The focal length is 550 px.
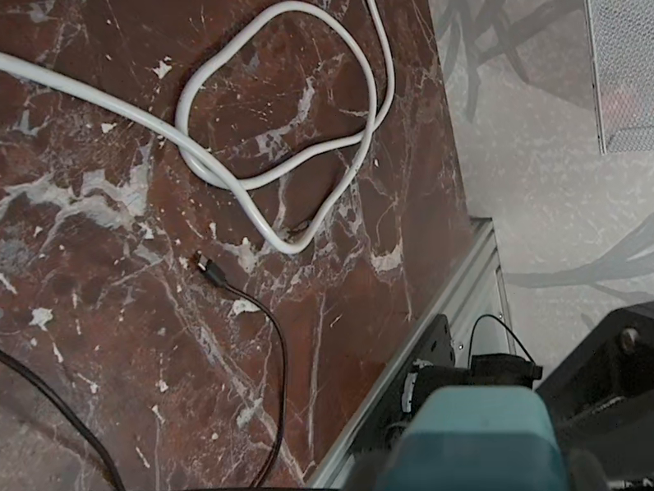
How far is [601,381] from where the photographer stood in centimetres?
15.8

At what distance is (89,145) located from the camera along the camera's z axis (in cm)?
33.3

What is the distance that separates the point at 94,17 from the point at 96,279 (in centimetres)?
13.1

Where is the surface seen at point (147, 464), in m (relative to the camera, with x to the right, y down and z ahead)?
(-0.093, 0.112, 0.368)

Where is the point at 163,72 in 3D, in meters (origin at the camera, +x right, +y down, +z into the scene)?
(-0.094, -0.101, 0.366)

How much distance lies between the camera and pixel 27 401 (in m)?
0.32

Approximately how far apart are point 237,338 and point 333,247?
0.12 m

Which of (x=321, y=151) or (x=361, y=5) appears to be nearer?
(x=321, y=151)

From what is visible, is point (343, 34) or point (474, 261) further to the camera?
point (474, 261)

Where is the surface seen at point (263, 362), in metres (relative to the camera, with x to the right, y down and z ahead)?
(-0.039, 0.076, 0.437)

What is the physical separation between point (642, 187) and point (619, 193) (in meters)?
0.03

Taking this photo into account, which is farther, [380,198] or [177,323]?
[380,198]

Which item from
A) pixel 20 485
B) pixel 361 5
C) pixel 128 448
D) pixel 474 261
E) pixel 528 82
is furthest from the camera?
pixel 474 261

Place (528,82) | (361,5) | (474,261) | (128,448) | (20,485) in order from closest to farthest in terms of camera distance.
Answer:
(20,485), (128,448), (361,5), (528,82), (474,261)

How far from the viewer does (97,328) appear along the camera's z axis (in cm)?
34.1

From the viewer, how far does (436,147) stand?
2.188 feet

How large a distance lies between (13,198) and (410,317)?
0.40 m

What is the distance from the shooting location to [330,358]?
501 millimetres

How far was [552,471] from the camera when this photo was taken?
0.07 metres

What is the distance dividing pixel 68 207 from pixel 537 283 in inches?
26.71

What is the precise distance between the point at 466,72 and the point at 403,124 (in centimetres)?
20.9

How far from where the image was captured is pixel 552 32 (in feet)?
2.14

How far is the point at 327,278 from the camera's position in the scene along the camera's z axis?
49.7 cm
